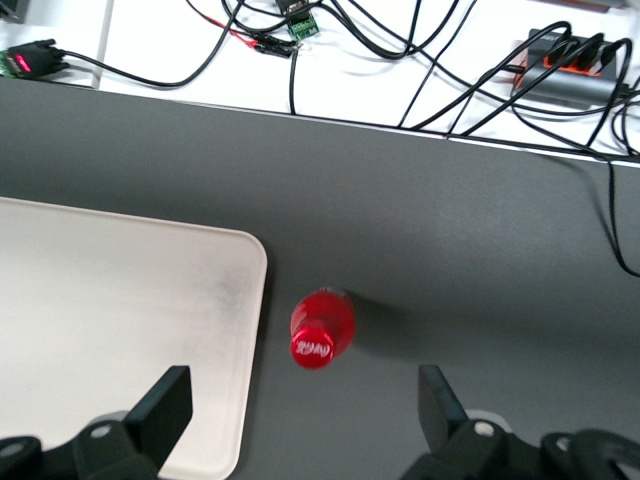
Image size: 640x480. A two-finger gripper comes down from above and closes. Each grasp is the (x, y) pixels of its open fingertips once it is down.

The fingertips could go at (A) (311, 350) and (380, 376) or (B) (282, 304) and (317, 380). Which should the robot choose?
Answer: B

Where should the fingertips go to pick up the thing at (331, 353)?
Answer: [[285, 314], [354, 338]]

